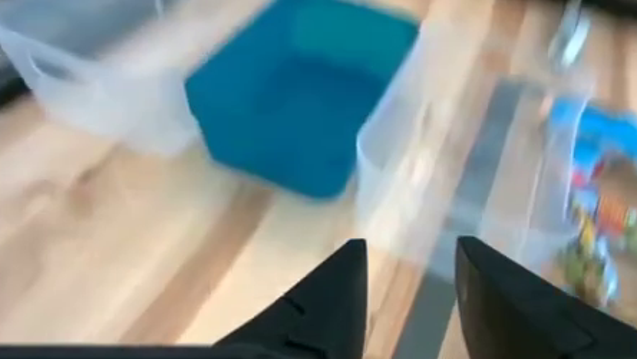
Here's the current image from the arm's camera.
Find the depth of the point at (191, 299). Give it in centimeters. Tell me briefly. The point at (191, 299) lies at roughly 29.5 cm from the camera.
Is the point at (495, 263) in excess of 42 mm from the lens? yes
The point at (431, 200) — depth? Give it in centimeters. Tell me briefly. The depth of the point at (431, 200) is 35.7 cm.
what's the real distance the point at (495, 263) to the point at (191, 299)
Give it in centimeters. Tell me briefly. From the point at (495, 263) to the point at (191, 299) it is 24.4 cm.
